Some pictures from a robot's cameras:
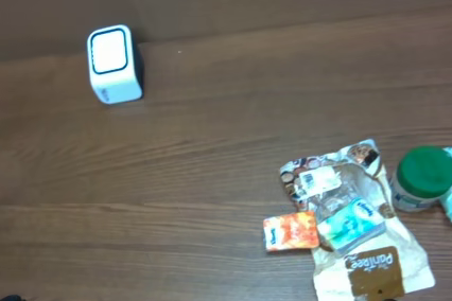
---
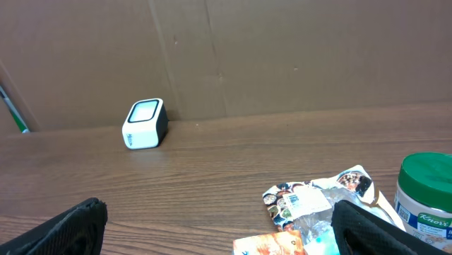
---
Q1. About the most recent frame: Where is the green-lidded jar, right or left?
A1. Right

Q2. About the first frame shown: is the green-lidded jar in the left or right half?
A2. Right

